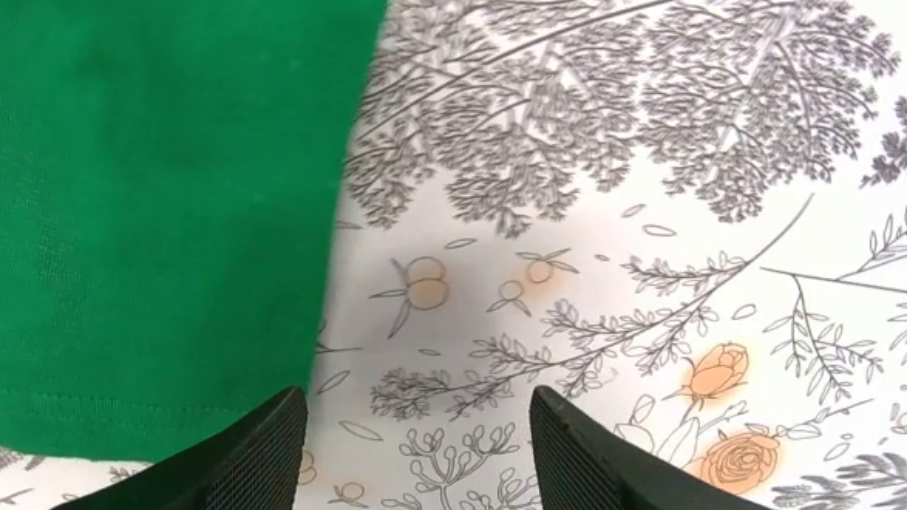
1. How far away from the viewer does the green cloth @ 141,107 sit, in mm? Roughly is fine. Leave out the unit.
133
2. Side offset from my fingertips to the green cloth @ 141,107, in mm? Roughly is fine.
left: 61
